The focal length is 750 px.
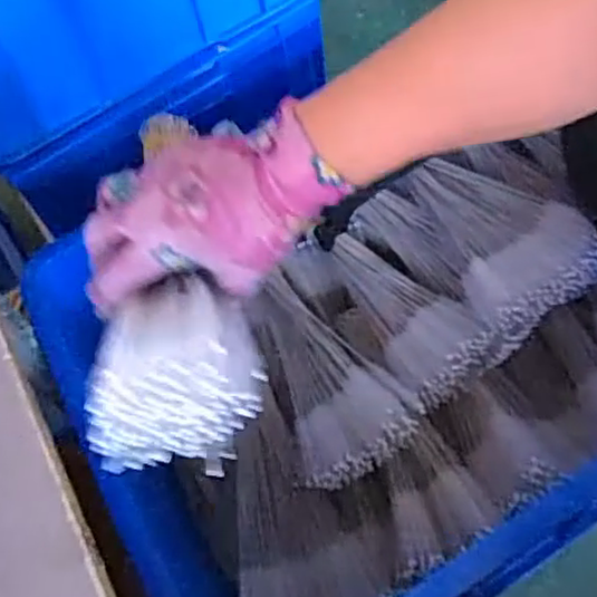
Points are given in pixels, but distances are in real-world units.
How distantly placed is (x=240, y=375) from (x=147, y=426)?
59 millimetres

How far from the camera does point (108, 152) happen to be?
765 millimetres

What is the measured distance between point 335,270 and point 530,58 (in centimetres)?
46.2

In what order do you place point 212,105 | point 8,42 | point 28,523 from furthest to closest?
point 212,105 > point 8,42 > point 28,523

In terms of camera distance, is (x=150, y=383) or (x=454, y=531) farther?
(x=454, y=531)

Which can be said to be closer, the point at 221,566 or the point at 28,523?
the point at 28,523

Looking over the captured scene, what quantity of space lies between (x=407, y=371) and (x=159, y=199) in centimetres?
34.1

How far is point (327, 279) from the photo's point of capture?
77.0cm

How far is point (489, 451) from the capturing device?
65.7 cm

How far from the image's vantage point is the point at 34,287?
633 mm

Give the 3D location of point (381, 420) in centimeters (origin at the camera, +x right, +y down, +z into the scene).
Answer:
(6.7, 9.6, 63.8)

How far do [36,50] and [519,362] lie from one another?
51.5 centimetres

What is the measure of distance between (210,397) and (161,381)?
0.086ft

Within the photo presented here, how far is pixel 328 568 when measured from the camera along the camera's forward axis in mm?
667

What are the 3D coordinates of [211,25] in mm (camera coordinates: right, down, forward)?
(-90, -284, 744)

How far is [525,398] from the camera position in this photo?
67.7 cm

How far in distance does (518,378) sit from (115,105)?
46.5cm

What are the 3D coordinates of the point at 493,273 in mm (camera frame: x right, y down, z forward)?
(166, -23, 651)

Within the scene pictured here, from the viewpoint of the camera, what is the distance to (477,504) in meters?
0.640

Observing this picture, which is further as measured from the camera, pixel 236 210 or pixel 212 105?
pixel 212 105

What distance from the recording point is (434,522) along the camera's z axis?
2.110 ft

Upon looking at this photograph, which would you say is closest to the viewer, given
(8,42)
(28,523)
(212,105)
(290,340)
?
(28,523)

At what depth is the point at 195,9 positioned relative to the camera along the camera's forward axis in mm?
718
